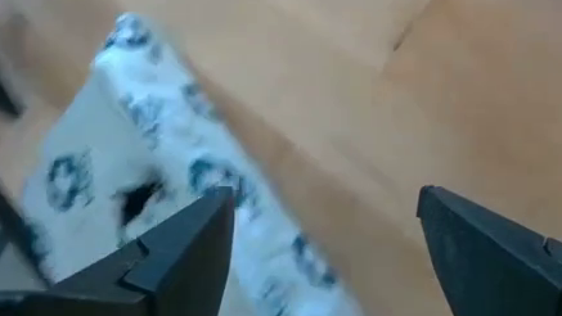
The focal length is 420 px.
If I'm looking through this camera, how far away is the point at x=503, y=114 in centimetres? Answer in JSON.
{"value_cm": 15.3}

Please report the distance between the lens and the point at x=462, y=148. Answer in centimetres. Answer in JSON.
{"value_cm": 15.9}

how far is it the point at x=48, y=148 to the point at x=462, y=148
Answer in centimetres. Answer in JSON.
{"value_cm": 22.1}

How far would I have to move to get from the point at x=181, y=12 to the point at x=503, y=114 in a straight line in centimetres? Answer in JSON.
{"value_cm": 16.2}

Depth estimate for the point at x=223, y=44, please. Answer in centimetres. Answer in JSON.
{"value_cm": 20.7}

